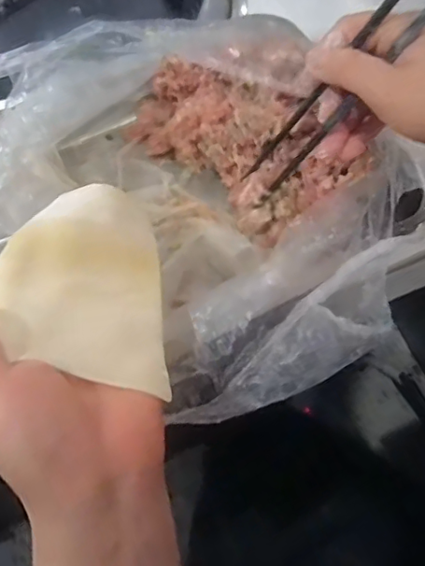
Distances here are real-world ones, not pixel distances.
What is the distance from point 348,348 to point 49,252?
0.16 meters

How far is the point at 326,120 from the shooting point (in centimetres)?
31.9

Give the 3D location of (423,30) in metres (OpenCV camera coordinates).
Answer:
(0.112, -0.134, 0.267)

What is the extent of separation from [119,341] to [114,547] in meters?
0.09

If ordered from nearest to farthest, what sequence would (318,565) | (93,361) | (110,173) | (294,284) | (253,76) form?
1. (93,361)
2. (294,284)
3. (253,76)
4. (110,173)
5. (318,565)

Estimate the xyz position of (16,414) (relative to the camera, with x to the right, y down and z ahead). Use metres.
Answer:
(-0.073, 0.047, 0.230)

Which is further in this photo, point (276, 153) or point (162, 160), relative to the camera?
point (162, 160)

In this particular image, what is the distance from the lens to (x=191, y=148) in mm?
425

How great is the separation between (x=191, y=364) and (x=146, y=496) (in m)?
0.08

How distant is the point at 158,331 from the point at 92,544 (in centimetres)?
9.7

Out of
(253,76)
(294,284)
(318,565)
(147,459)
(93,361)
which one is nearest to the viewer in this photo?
(147,459)

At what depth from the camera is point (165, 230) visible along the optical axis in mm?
418

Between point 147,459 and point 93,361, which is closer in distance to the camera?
point 147,459

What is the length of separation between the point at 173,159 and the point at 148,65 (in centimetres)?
8.1

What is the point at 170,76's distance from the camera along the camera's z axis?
1.442ft

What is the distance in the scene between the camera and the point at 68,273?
300mm

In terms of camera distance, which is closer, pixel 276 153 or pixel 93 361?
pixel 93 361

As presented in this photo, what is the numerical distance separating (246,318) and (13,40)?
461mm

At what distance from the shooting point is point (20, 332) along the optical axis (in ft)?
0.91

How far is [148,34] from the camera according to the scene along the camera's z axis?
1.267 ft

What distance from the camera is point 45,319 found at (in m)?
0.29

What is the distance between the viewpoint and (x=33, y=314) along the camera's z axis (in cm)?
28.6

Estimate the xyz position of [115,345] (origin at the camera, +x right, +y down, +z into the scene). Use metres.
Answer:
(-0.046, 0.027, 0.283)
